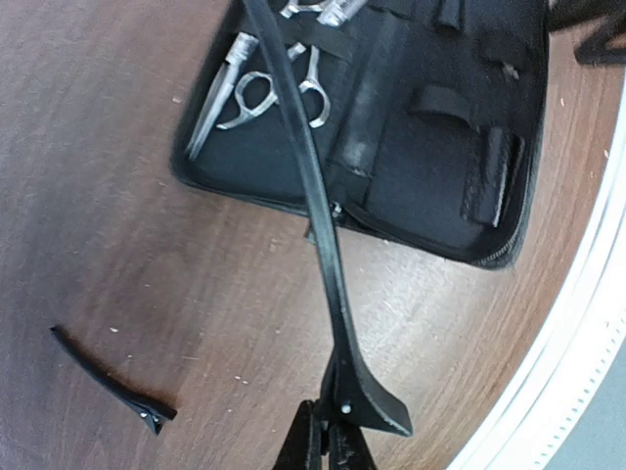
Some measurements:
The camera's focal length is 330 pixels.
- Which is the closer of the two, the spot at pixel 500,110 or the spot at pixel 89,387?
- The spot at pixel 500,110 is closer to the camera.
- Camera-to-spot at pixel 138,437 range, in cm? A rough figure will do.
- Roughly 20cm from the viewpoint.
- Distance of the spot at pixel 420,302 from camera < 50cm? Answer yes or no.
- yes
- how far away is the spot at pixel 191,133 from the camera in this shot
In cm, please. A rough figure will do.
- 18cm, roughly.
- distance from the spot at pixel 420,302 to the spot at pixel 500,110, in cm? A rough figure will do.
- Looks like 13cm.
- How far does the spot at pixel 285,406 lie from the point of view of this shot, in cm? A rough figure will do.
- Maybe 21cm.
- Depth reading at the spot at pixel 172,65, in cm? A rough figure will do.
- 18cm.
